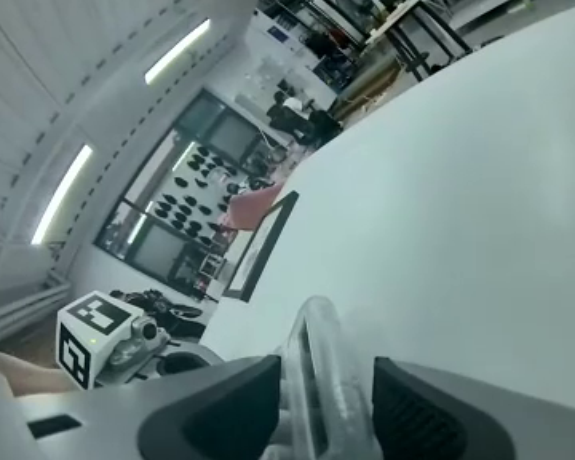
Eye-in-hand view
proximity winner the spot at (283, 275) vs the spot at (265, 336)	The spot at (265, 336).
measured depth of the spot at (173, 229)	4.50 meters.
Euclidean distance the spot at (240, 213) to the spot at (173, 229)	3.44 meters.
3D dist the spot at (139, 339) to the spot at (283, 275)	0.18 meters.
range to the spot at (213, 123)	4.74 meters.
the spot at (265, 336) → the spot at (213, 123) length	5.24 meters.
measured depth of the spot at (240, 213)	1.60 meters.
